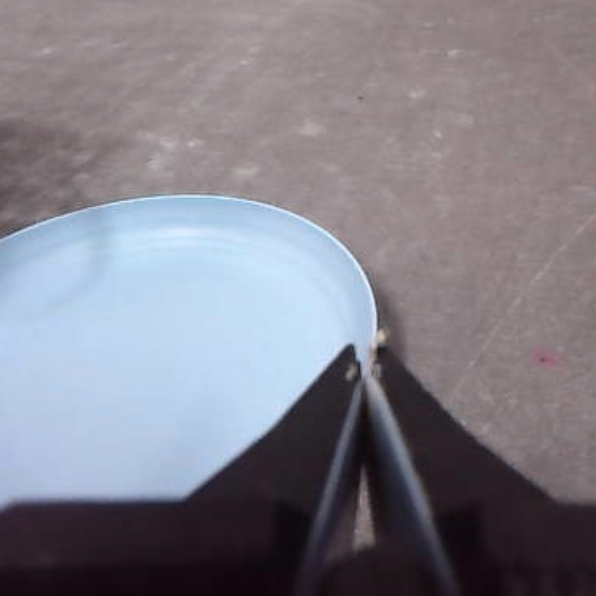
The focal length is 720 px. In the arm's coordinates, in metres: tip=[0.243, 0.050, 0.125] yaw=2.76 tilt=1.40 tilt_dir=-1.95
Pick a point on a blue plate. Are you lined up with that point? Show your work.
Blue plate: at (82, 337)
Spot straight below the gripper: below the picture
Offset right in the picture ~ -0.124 m
Offset up in the picture ~ 0.145 m
Picture right, in the arm's axes = (cos(yaw), sin(yaw)) = (cos(2.76), sin(2.76)) = (-0.928, 0.372)
Picture up, in the arm's axes = (-sin(yaw), cos(yaw)) = (-0.372, -0.928)
Move = offset right * picture right + offset up * picture up = -0.124 * (-0.928, 0.372) + 0.145 * (-0.372, -0.928) = (0.061, -0.181) m
New position = tip + move = (0.243, 0.050) + (0.061, -0.181) = (0.304, -0.131) m
Length of the move = sqrt(0.061**2 + (-0.181)**2) = 0.191 m
Lined up (within 0.02 m)? 0.191 >= 0.02, so no
